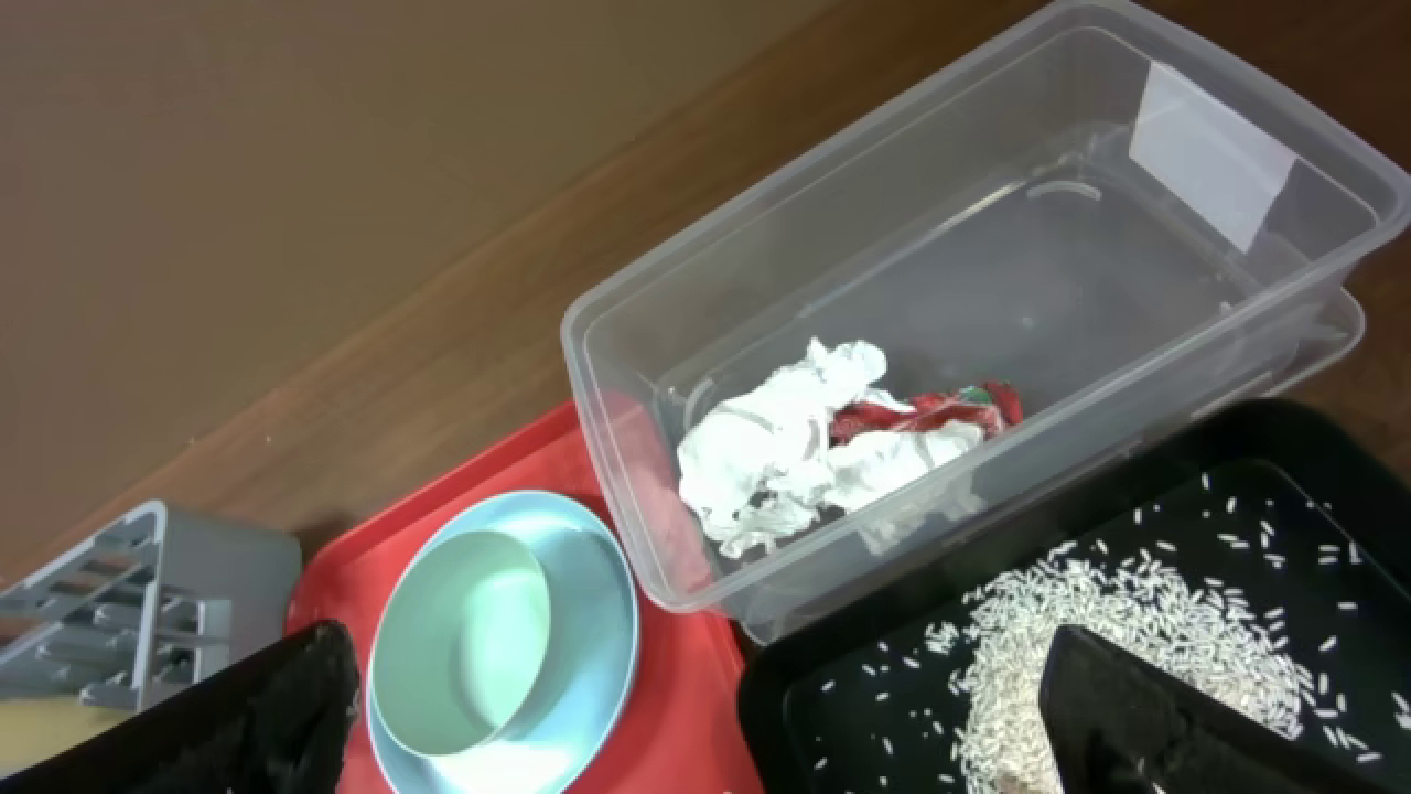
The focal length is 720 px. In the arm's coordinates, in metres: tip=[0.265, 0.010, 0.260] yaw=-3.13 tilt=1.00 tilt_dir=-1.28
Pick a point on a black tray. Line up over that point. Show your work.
Black tray: pixel (1275, 455)
Spot straight below the gripper: (941, 759)
Gap right in the picture ~ 0.158 m
Gap up in the picture ~ 0.114 m
Picture right, in the arm's axes = (cos(yaw), sin(yaw)) = (cos(-3.13), sin(-3.13)) = (-1.000, -0.012)
Picture up, in the arm's axes = (-sin(yaw), cos(yaw)) = (0.012, -1.000)
Move = gap right * picture right + gap up * picture up = 0.158 * (-1.000, -0.012) + 0.114 * (0.012, -1.000) = (-0.157, -0.116) m
Target = tip + move = (0.265, 0.010) + (-0.157, -0.116) = (0.108, -0.106) m
Distance to move = sqrt((-0.157)**2 + (-0.116)**2) = 0.195 m
Already lined up (within 0.02 m)? 0.195 >= 0.02, so no
